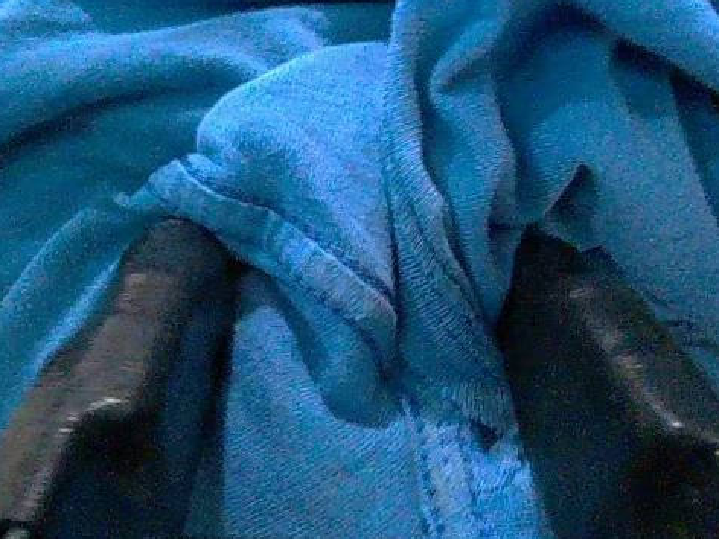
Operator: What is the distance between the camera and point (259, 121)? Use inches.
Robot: 3.3 in.
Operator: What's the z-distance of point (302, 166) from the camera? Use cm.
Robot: 8.1 cm.
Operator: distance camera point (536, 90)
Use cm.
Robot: 8.1 cm.
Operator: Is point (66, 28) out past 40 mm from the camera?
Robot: Yep.
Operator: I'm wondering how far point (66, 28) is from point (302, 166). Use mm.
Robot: 44 mm.
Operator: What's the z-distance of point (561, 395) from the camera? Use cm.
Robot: 7.7 cm.
